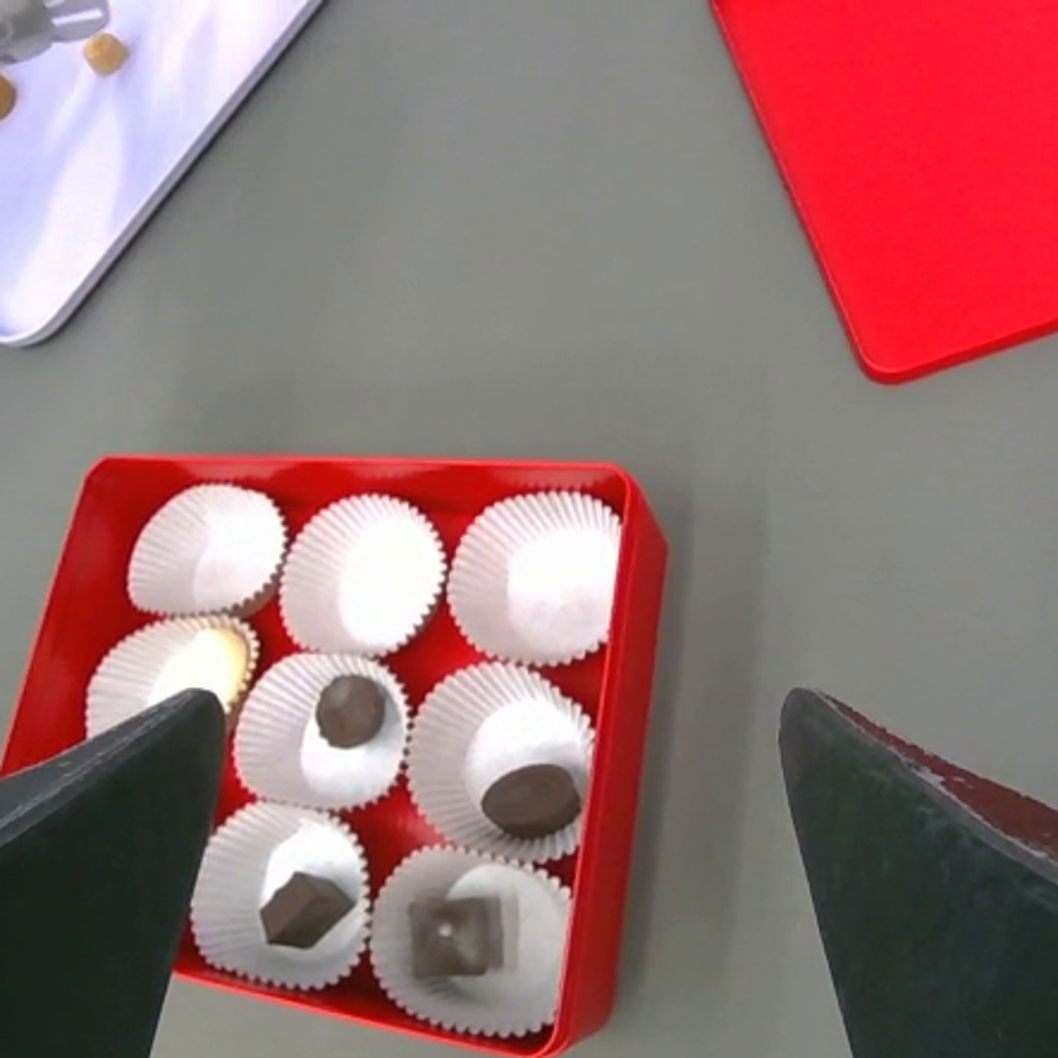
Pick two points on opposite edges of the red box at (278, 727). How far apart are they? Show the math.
Real size ≈ 25.6 cm
Endpoints: (21, 696), (642, 771)
Size in the image = √((642 - 21)² + (771 - 696)²) = 626 px
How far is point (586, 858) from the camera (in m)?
0.303
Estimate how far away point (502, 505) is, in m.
0.380
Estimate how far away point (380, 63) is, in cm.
52.0
